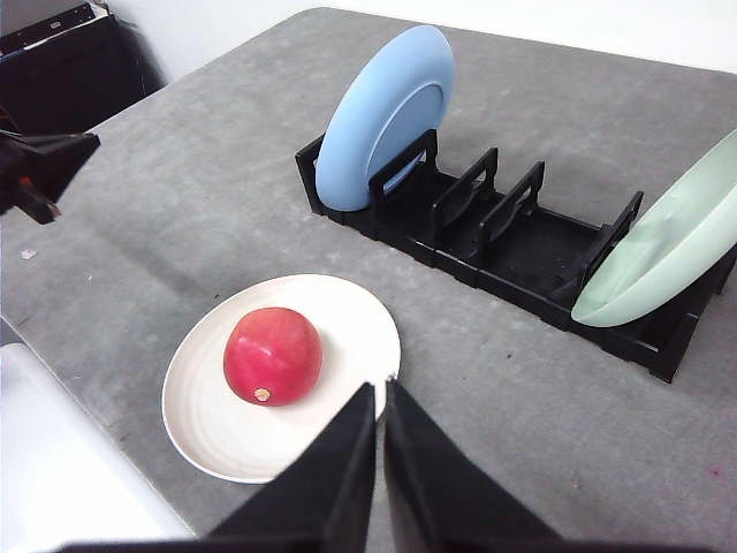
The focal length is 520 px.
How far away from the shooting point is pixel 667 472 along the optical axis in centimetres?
35.7

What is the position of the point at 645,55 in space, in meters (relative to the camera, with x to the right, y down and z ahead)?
(0.373, -0.306, 0.731)

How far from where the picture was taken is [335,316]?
0.486 meters

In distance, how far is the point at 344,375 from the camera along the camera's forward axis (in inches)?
17.65

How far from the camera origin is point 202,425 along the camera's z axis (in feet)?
1.392

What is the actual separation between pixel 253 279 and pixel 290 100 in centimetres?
38.0

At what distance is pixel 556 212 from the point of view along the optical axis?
0.550 metres

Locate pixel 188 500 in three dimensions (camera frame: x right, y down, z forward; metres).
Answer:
(-0.144, 0.171, 0.396)

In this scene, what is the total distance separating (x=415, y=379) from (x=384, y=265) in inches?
5.51

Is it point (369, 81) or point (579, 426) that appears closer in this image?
point (579, 426)

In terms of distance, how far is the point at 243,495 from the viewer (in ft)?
1.287

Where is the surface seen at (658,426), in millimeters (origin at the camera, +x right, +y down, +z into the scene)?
(203, 110, 379)

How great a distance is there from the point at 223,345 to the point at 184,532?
0.156 metres

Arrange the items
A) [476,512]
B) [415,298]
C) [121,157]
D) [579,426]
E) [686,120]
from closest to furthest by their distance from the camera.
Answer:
1. [476,512]
2. [579,426]
3. [415,298]
4. [686,120]
5. [121,157]

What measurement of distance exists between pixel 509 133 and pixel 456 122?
0.074 meters

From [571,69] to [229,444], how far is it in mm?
665

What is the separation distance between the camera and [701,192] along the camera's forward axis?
1.415ft

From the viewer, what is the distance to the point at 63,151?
0.411m

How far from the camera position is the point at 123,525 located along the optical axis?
1.291 ft

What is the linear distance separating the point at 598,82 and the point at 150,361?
65.4 centimetres

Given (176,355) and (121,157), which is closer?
(176,355)

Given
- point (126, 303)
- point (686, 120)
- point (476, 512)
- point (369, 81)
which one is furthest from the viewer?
point (686, 120)

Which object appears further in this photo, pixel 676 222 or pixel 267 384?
pixel 676 222
